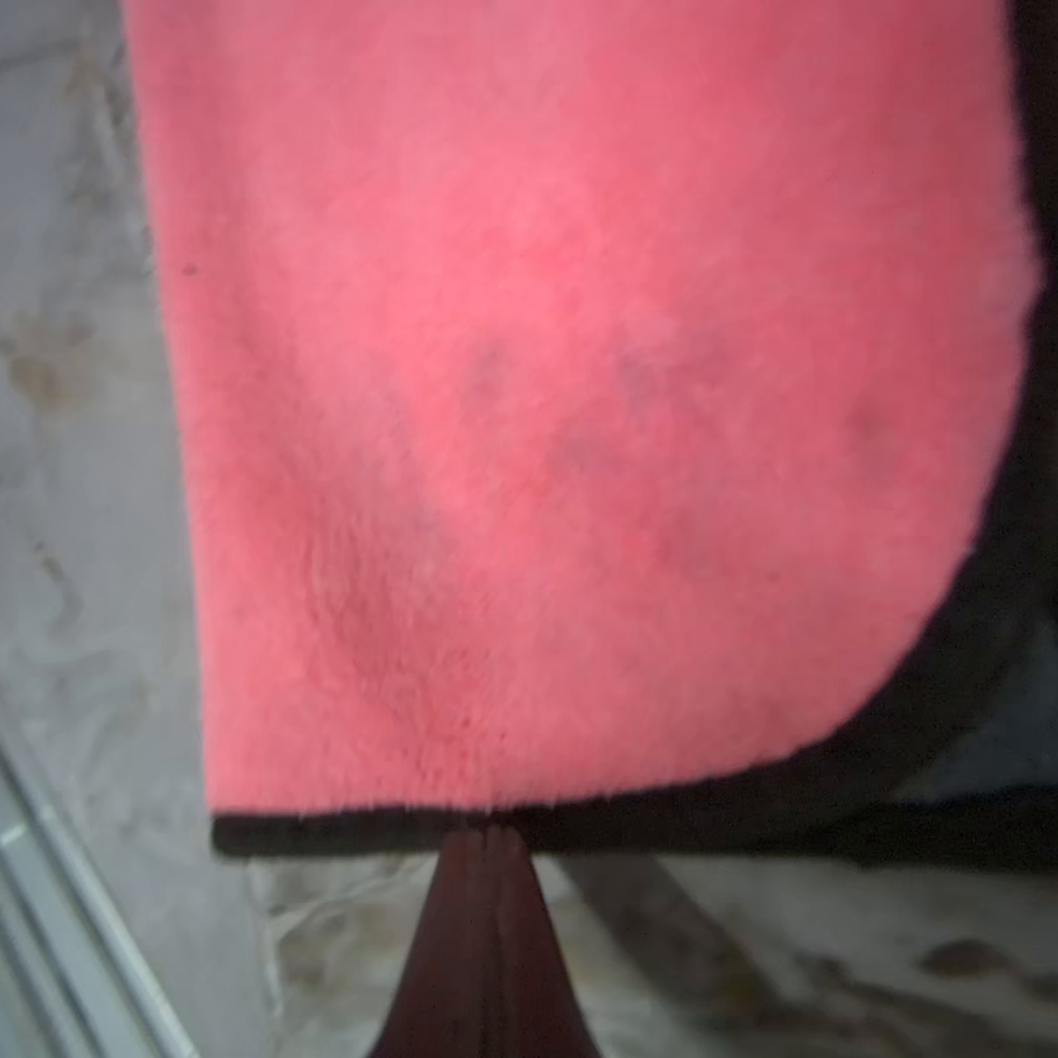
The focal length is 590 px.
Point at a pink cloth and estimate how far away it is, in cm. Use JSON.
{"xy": [601, 277], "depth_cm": 9.4}
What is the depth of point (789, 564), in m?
0.09
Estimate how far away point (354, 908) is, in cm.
12.8
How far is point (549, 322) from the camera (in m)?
0.10
